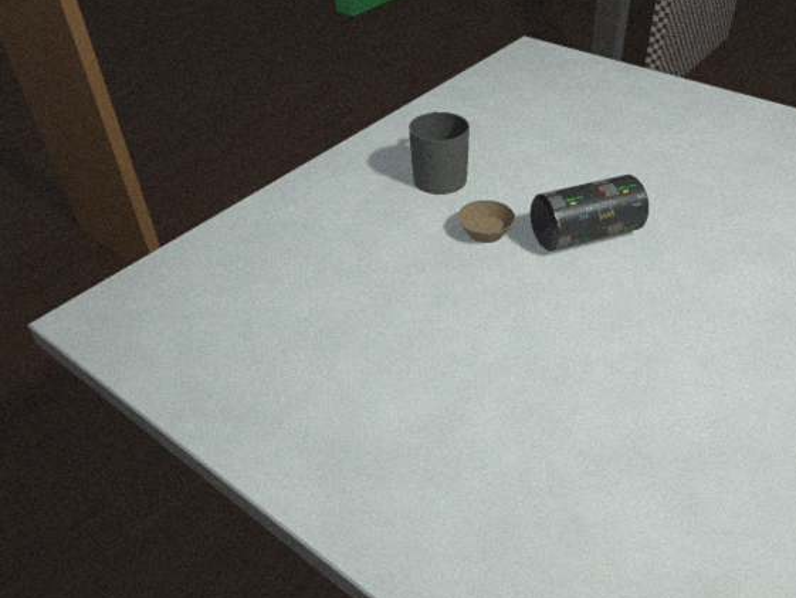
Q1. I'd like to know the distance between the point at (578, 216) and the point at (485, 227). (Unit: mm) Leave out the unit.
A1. 117

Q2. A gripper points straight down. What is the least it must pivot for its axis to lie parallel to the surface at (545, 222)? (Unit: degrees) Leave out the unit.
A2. 1

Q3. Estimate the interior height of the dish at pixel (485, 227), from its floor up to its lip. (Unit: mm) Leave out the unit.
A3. 17

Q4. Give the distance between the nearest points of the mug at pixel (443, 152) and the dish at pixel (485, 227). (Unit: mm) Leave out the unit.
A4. 59

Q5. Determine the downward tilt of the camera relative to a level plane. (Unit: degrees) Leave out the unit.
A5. 42

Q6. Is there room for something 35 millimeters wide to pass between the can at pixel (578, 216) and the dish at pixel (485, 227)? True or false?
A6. False

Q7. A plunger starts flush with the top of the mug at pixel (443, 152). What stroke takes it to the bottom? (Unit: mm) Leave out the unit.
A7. 76

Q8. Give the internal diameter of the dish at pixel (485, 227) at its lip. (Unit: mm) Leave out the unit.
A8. 64

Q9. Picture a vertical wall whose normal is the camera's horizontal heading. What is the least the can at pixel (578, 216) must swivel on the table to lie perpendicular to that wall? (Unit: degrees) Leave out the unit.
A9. 76

